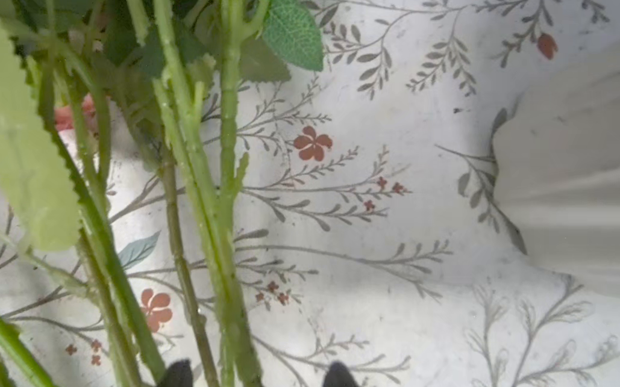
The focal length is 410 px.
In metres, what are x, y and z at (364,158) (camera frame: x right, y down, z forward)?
(0.021, -0.014, 0.172)

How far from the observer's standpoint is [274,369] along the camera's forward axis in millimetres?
164

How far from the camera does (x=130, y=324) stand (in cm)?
12.5

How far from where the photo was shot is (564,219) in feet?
0.462

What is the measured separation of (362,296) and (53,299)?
0.124 m

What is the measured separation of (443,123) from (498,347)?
0.278 ft

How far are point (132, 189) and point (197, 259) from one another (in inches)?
1.52

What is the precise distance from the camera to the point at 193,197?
0.112m

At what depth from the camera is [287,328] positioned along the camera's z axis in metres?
0.165

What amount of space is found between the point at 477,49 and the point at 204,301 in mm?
152

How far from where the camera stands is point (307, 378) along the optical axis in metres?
0.165

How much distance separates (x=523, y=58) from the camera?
18.1 cm

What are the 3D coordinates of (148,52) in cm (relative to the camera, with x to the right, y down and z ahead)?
(-4.8, -3.9, 11.1)

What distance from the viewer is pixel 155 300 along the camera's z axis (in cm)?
16.0

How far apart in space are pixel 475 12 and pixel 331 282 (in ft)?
0.411

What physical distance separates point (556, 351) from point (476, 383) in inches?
1.31

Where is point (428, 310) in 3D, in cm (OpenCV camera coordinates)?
(4.5, 4.2, 17.1)

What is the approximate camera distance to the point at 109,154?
0.437ft
